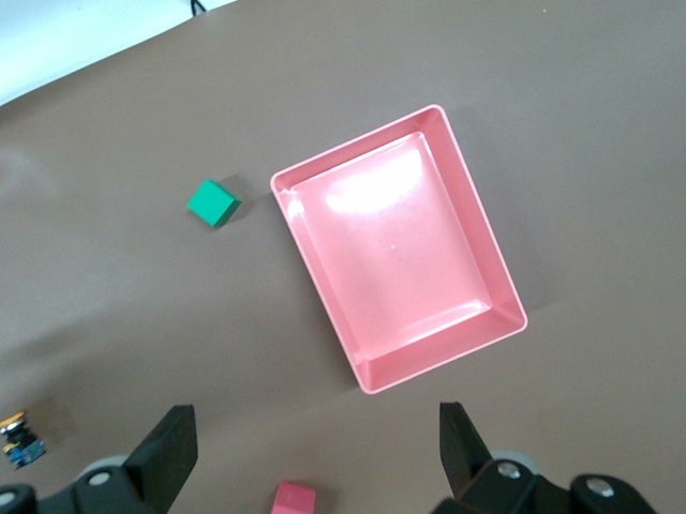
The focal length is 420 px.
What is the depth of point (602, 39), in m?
0.596
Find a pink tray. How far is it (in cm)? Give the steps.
Location: (384, 213)
Edge pixels: (353, 140), (450, 360)
Size in pixels = √((450 − 353)² + (360 − 140)²) = 240 px
True size ≈ 32.3 cm
Depth = focal length × true size ÷ size in pixels = 420 × 32.3 ÷ 240 = 56.5 cm
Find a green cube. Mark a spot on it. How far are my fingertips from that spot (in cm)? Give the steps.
Where the fingertips would meet: pixel (318, 409), depth ≈ 16.4 cm
Green cube: pixel (215, 203), depth ≈ 57.7 cm
Forward = object depth − fingertip depth = 57.7 − 16.4 = 41.3 cm
Right of the fingertips ≈ -17.0 cm
Down from the fingertips ≈ -13.6 cm
Straight-line distance = √(forward² + right² + down²) = √(41.3² + (-17.0)² + (-13.6)²) = 46.7 cm
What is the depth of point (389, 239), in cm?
62.9
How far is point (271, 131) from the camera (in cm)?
61.3
